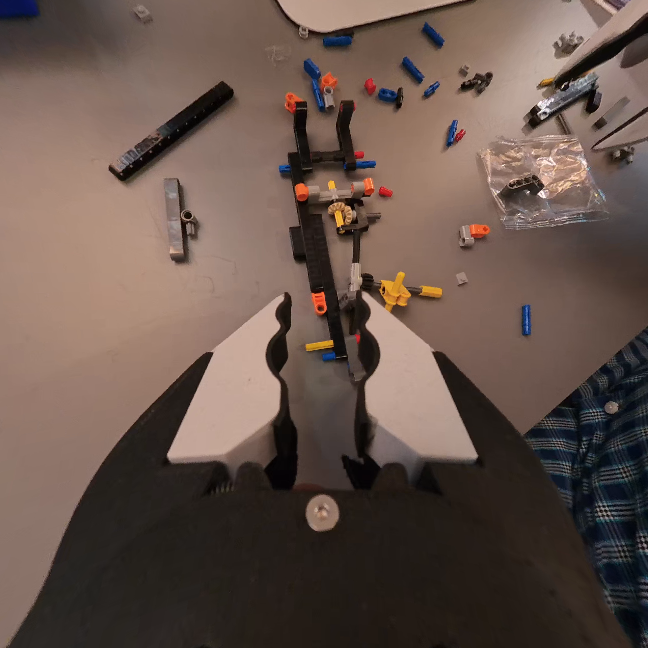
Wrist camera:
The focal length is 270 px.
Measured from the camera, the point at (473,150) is 0.239m away.
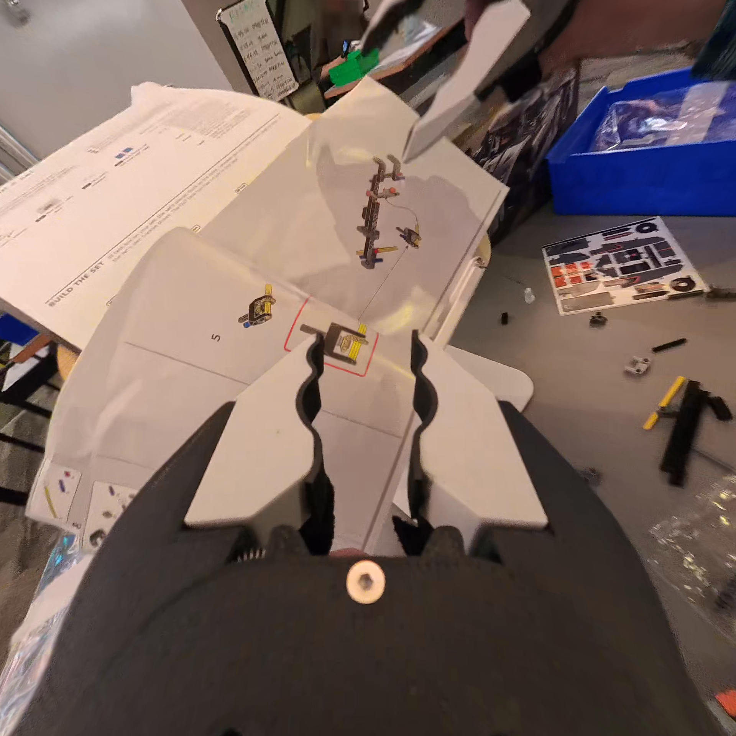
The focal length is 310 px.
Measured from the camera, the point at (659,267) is 0.403m away.
